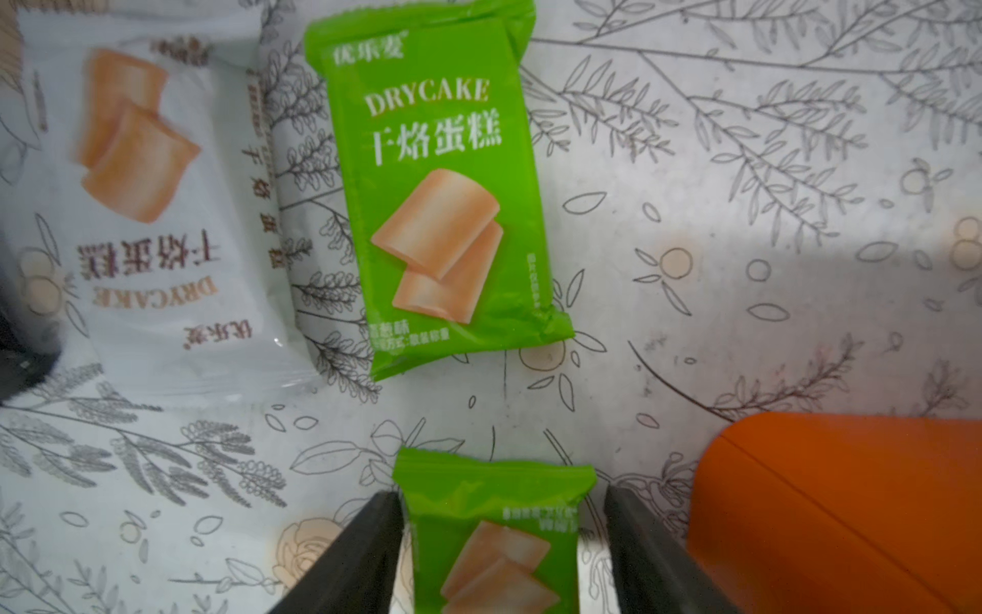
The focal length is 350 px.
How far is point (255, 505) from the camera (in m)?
0.10
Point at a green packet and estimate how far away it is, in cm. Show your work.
Position in the image: (417, 67)
Edge pixels: (346, 199), (533, 160)
Apparent size = √((533 − 346)² + (199 − 160)²) = 191 px
Physical size ≈ 4.4 cm
Distance from the camera = focal length × physical size ÷ apparent size = 350 × 4.4 ÷ 191 = 8.1 cm
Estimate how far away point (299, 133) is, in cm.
9.2
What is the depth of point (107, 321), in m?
0.08
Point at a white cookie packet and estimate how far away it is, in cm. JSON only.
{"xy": [148, 99], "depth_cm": 7.3}
